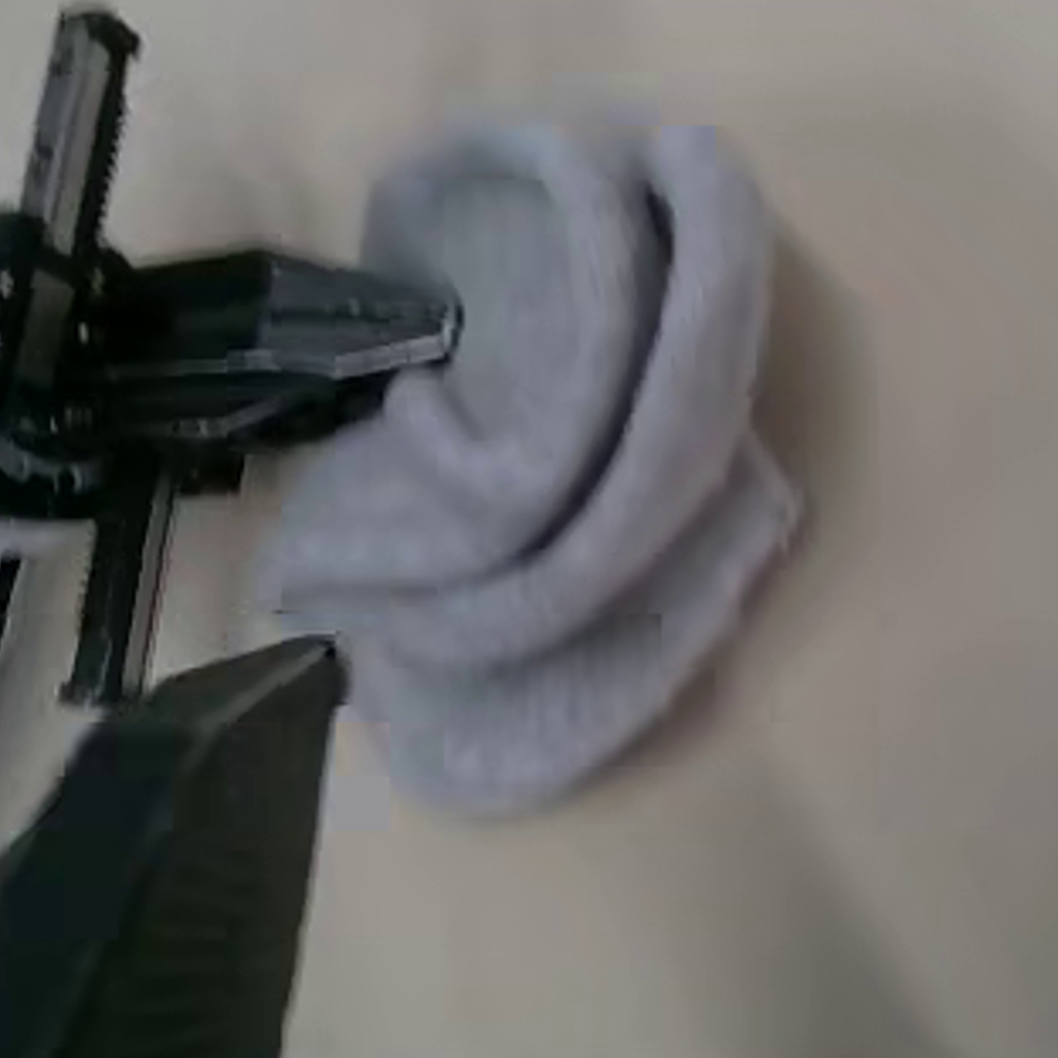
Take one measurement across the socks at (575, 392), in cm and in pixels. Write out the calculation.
True span ≈ 9.6 cm
Edge pixels: (454, 805), (652, 131)
Span in the image = √((652 - 454)² + (805 - 131)²) = 702 px
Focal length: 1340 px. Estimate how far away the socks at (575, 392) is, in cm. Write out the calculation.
Distance = focal length × true span / span in the image = 1340 × 9.6 / 702 = 18.3 cm
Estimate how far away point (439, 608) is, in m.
0.184
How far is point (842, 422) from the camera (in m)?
0.161
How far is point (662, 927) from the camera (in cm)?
16.9
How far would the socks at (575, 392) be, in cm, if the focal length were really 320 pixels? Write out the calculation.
Distance = focal length × true span / span in the image = 320 × 9.6 / 702 = 4.4 cm
